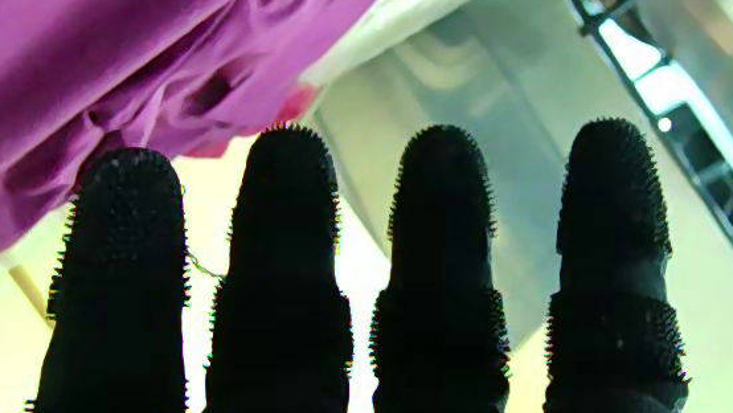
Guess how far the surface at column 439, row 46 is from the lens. From the viewpoint of this photo, the surface at column 439, row 46 is 36.5 inches away.
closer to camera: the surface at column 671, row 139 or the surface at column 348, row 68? Comparing the surface at column 671, row 139 and the surface at column 348, row 68, the smaller distance from the camera belongs to the surface at column 348, row 68.
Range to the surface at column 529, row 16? In camera coordinates, the surface at column 529, row 16 has a depth of 40.5 inches.
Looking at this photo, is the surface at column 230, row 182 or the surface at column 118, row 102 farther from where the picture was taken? Of the surface at column 230, row 182 and the surface at column 118, row 102, the one with the larger depth is the surface at column 230, row 182.
